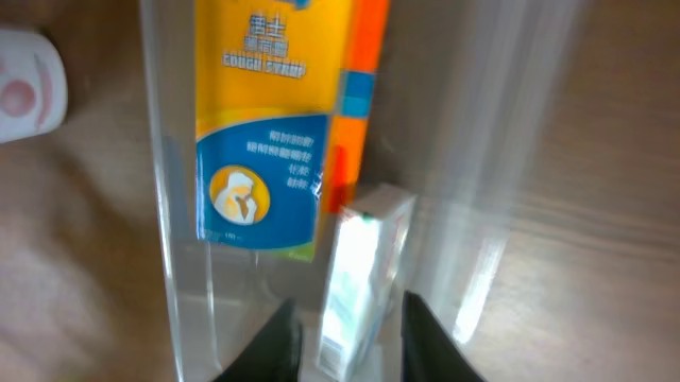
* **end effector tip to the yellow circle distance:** 8.3 cm
